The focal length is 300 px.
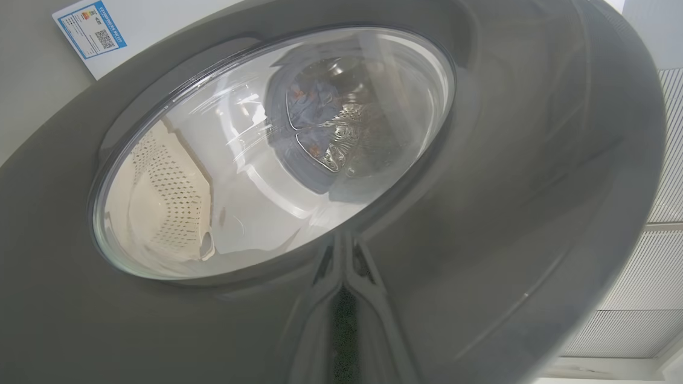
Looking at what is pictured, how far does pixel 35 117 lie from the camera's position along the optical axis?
445 mm

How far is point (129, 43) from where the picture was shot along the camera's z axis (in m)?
0.480

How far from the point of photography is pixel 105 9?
1.487ft

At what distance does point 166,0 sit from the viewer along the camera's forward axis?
0.416m

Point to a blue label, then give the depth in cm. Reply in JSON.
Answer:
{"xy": [92, 30], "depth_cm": 48.4}

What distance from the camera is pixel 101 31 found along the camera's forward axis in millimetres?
479
